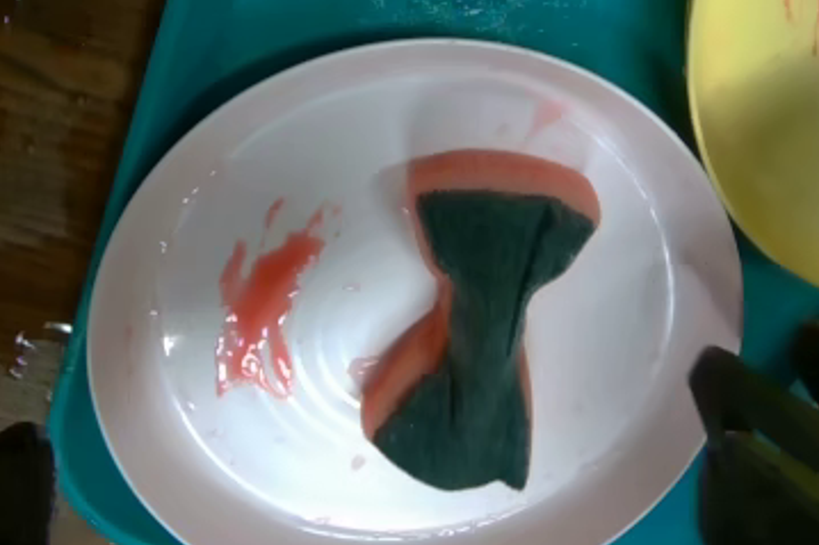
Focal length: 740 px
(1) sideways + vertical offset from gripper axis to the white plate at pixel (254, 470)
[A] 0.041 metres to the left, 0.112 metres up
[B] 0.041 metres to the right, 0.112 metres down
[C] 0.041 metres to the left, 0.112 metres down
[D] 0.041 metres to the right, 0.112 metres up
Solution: C
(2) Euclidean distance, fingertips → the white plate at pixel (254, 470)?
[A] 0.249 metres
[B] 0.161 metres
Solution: B
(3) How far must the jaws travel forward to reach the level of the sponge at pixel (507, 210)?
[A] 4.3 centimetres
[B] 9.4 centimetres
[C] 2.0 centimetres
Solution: B
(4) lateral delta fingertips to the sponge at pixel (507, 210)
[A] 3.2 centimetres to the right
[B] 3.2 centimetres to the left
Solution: A
